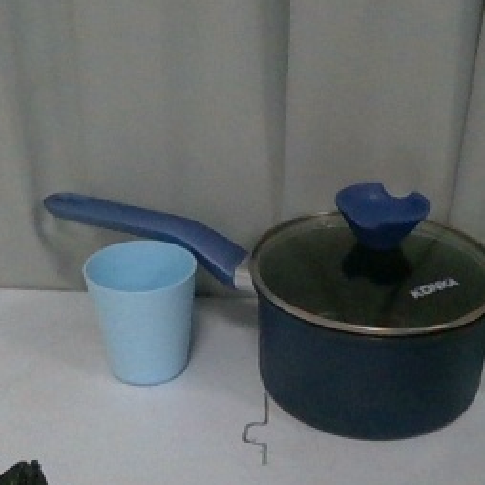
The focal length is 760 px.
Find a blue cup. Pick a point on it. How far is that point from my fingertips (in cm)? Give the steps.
Where the fingertips would meet: at (341, 470), depth ≈ 10.2 cm
Blue cup: at (163, 268), depth ≈ 55.3 cm
Forward = object depth - fingertip depth = 55.3 - 10.2 = 45.1 cm
Right of the fingertips ≈ -9.0 cm
Down from the fingertips ≈ -5.1 cm
Straight-line distance = √(forward² + right² + down²) = √(45.1² + (-9.0)² + (-5.1)²) = 46.3 cm
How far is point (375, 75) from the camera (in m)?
0.52
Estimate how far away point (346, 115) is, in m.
0.54
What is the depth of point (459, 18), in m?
0.49
